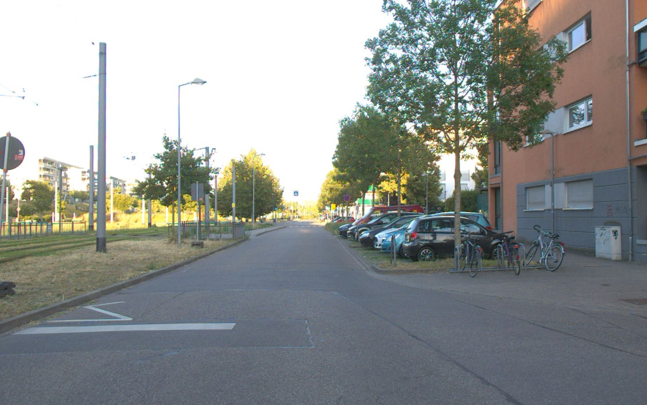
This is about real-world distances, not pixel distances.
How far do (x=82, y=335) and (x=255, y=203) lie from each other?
68623 mm

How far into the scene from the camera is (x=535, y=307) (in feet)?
35.7

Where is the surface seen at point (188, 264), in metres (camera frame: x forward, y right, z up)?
(21.16, -4.57, -1.99)

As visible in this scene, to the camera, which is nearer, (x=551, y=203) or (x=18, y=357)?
(x=18, y=357)

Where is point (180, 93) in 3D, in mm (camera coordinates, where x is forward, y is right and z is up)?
(28615, -6553, 4780)

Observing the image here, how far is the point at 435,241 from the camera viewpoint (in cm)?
2006

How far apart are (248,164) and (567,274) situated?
64065 mm

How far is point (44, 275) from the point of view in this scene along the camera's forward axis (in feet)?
53.0

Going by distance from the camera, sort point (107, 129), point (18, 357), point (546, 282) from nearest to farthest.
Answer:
1. point (18, 357)
2. point (546, 282)
3. point (107, 129)

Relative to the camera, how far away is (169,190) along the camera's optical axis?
31.6 m

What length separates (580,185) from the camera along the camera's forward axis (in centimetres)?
2264

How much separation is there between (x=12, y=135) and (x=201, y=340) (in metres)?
6.09

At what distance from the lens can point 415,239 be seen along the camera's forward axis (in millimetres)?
20199

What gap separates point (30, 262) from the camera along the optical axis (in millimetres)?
19246

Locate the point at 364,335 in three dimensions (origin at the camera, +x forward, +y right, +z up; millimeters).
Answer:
(8230, 544, -1681)

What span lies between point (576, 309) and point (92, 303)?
8832mm

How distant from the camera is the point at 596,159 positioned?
69.2 feet

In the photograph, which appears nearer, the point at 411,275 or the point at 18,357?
the point at 18,357

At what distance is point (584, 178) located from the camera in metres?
22.1

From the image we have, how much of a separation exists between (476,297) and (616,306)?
2.62 metres

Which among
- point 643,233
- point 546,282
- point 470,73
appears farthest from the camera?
point 643,233

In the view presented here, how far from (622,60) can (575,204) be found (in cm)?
585

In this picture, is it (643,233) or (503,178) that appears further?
(503,178)
